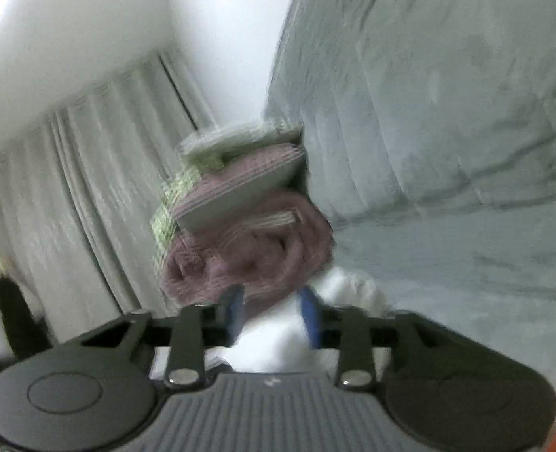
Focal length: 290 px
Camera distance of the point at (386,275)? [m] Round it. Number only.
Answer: 0.47
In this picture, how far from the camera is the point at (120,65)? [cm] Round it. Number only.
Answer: 204
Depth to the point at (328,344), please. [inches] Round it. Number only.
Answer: 4
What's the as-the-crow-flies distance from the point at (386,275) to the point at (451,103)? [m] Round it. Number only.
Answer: 0.30
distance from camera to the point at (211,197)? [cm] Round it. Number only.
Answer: 73
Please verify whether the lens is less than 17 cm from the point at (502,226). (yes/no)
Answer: no
